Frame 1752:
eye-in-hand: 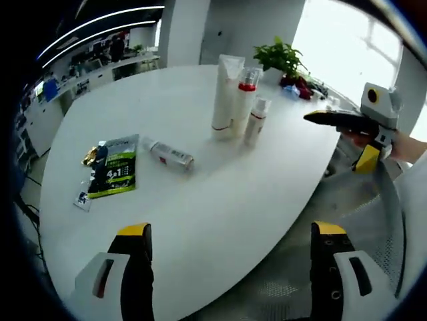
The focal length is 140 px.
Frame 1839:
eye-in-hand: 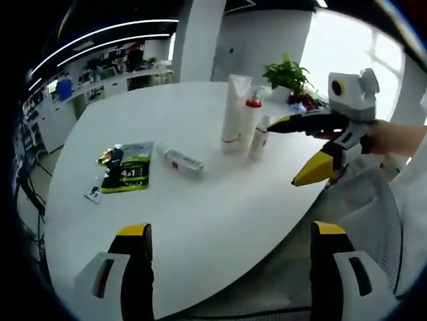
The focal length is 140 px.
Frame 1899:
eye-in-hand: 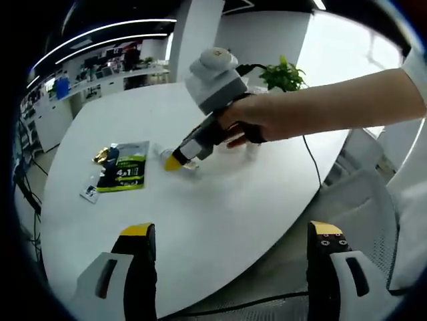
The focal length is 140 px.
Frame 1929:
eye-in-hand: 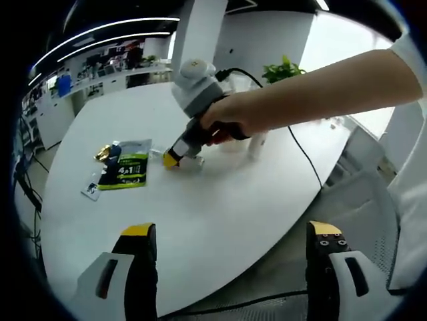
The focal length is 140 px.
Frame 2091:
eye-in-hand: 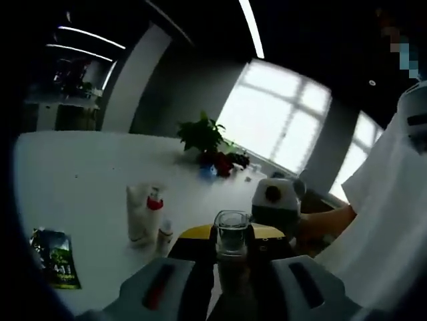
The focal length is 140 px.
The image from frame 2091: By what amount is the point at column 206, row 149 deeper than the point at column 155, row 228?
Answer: 0.819 m.
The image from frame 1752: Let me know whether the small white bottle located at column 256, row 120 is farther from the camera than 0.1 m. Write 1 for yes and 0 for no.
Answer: 1
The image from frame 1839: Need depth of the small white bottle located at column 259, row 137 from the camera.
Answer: 0.307 m.
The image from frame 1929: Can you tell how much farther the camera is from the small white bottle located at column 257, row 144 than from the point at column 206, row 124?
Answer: 0.131 m.
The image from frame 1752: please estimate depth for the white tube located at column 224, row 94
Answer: 0.236 m.
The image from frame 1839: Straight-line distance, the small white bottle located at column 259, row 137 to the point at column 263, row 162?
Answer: 0.074 m.
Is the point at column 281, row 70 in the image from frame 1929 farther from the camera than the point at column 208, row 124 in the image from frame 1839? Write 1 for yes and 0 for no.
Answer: 1
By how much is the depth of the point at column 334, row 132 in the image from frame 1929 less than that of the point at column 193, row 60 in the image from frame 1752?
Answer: 1.370 m.
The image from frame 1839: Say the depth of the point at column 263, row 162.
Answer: 0.350 m.
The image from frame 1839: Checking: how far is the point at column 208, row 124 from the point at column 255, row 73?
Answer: 2.703 m.
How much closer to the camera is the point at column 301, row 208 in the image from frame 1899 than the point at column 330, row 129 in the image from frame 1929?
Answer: 0.586 m.
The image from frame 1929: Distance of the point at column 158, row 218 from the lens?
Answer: 0.193 m.
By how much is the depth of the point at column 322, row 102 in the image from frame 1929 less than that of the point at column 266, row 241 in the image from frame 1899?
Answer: 0.082 m.
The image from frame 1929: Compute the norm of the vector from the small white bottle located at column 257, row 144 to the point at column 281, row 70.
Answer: 0.879 m.
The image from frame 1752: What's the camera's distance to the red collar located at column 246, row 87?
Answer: 0.256 m.
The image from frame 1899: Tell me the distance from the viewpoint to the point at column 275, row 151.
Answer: 0.411 m.
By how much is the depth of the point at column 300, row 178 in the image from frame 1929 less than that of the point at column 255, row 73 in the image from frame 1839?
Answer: 2.099 m.
